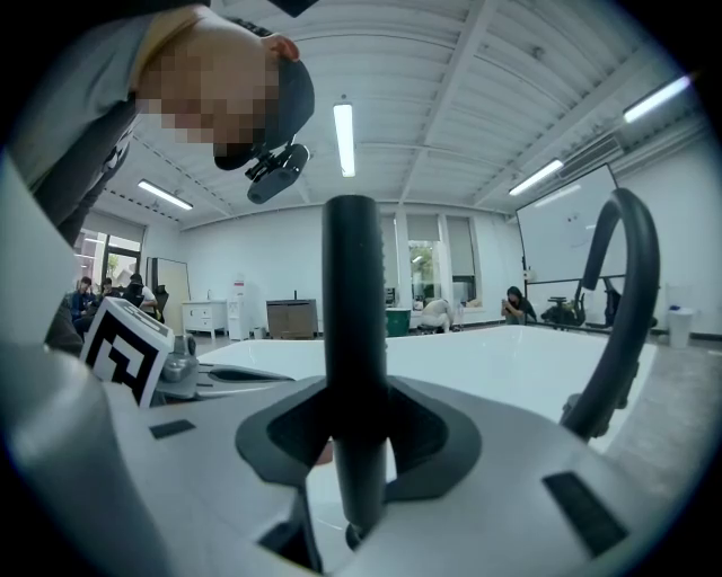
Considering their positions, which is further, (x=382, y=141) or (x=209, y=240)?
(x=209, y=240)

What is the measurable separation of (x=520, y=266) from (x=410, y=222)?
9.562 feet

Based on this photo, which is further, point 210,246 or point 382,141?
point 210,246

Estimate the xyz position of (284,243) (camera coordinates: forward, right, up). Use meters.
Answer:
(3.179, -1.578, 0.917)

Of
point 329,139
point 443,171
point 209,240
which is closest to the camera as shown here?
point 329,139

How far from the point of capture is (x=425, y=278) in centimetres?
345.1

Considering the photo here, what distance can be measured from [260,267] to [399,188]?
3184mm

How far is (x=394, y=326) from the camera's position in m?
2.58

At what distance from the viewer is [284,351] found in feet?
2.12

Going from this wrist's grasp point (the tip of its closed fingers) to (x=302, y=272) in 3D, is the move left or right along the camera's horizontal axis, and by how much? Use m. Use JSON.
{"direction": "left", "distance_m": 1.177}

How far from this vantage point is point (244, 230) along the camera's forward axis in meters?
3.12

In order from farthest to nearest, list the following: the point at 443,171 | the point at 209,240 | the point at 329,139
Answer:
the point at 209,240 > the point at 443,171 > the point at 329,139

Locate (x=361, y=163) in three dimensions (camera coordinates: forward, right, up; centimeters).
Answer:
(230.4, -3.3, 196.2)

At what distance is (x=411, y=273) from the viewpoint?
11.173 feet

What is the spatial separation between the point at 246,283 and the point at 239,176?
201.1cm

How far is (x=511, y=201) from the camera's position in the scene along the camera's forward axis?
9.288ft

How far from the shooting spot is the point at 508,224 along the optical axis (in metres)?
3.28

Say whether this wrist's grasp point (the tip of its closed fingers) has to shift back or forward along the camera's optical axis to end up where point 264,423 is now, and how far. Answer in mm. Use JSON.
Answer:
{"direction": "back", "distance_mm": 52}

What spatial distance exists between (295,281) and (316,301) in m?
0.58

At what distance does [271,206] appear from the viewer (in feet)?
9.83

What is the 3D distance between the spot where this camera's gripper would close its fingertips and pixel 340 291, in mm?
55

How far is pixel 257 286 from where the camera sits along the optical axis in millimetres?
3110

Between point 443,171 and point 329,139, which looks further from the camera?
point 443,171

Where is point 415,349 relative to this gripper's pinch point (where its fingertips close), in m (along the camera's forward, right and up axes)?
(0.613, 0.239, -0.216)

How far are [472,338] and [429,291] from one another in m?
2.87

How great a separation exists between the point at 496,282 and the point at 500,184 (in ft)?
6.70

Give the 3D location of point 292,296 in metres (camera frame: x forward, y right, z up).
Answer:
(3.170, -1.378, -0.142)
